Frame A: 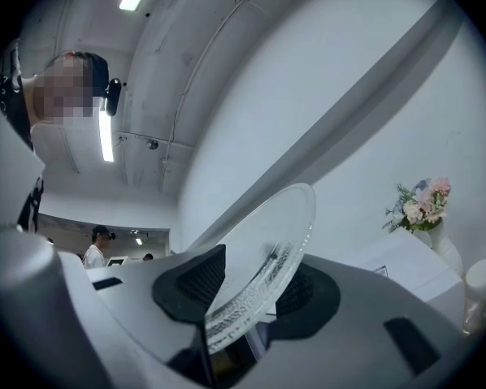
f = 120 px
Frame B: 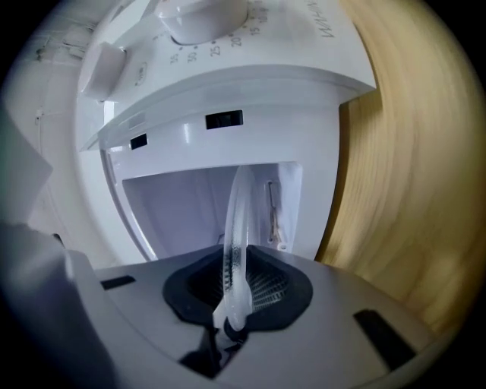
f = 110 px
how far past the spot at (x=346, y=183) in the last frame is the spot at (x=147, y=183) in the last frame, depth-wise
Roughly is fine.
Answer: 0.05 m
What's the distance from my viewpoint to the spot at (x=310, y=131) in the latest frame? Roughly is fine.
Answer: 0.06 m
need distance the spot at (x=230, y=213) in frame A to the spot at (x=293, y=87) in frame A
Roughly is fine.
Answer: 1.00 m
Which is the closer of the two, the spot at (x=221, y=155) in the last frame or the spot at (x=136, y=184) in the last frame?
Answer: the spot at (x=221, y=155) in the last frame
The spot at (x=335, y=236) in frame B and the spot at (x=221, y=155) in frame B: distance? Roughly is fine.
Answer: 0.13 m
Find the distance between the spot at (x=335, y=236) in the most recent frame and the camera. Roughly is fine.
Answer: 0.09 m
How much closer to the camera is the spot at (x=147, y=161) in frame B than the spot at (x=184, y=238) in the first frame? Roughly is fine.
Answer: 1.98 m
